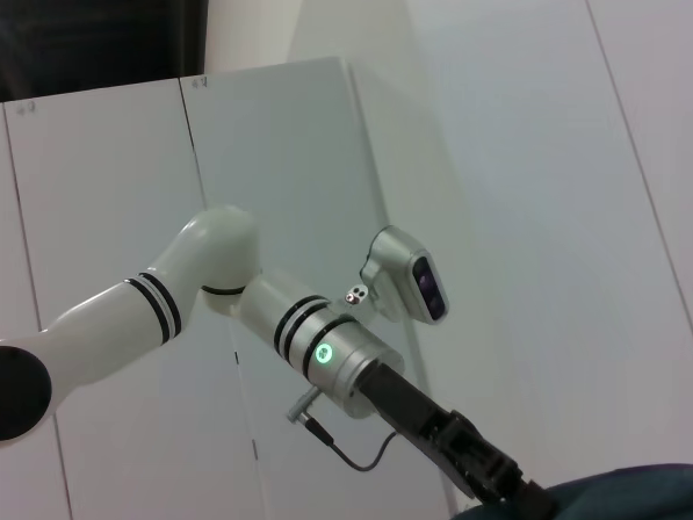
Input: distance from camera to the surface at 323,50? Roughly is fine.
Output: The surface at 323,50 sits about 1.85 m away.
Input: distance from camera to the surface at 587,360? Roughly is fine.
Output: The surface at 587,360 sits about 0.86 m away.
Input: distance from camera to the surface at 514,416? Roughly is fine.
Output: The surface at 514,416 sits about 1.09 m away.
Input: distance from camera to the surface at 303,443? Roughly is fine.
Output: The surface at 303,443 sits about 1.49 m away.
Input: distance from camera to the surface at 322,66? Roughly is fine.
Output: The surface at 322,66 sits about 1.72 m away.
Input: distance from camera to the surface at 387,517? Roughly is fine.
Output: The surface at 387,517 sits about 1.49 m away.
